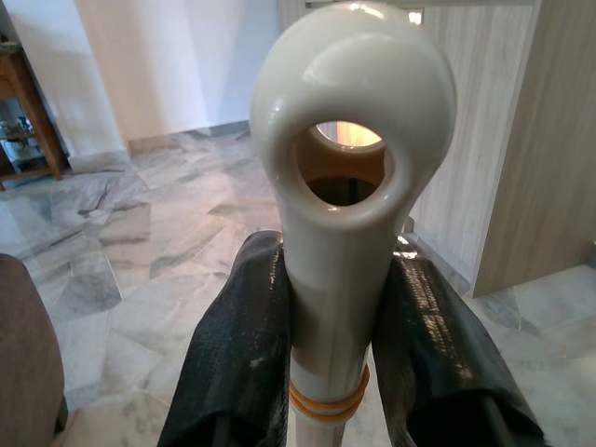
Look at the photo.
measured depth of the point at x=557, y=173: 95.7 cm
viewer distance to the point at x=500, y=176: 90.5 cm
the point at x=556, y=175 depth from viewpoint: 96.0 cm
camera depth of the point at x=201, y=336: 6.7 cm
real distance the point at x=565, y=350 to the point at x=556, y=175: 43.6 cm
